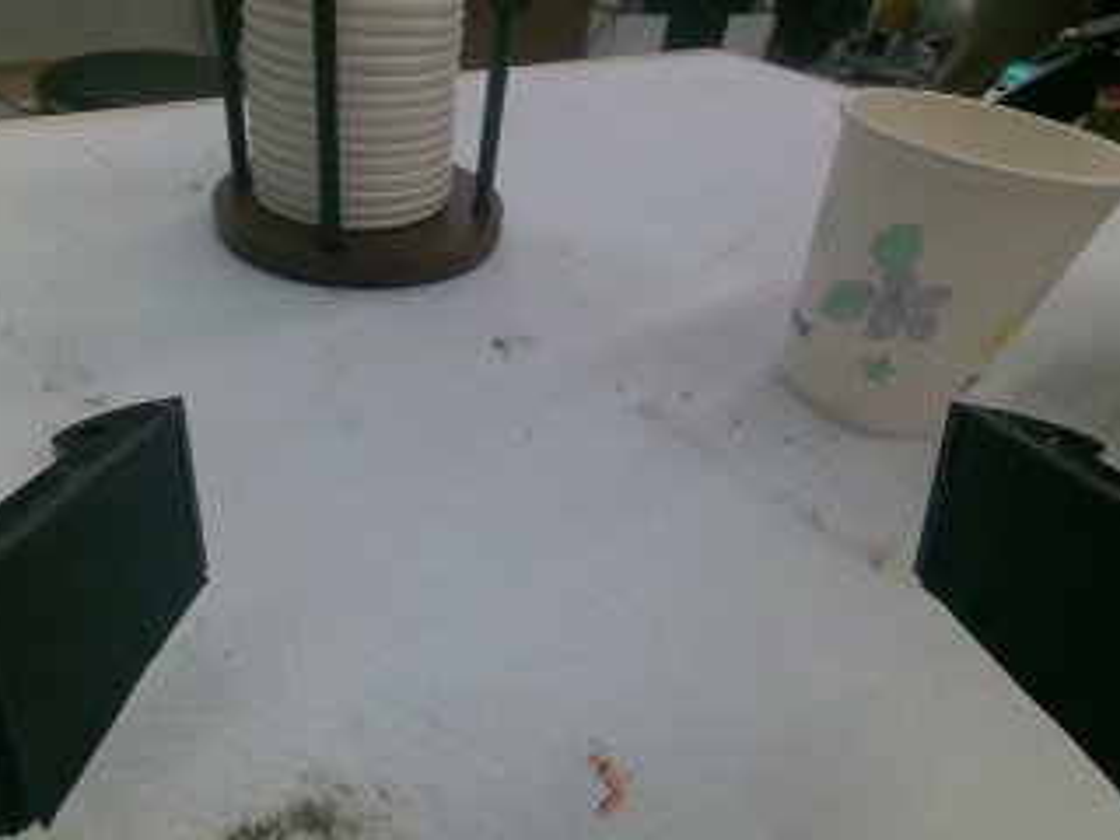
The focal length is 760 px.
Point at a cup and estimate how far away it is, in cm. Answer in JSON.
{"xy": [978, 190], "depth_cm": 17.2}
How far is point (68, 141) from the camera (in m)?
0.323
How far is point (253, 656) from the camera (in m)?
0.136
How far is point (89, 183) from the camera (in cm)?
29.1
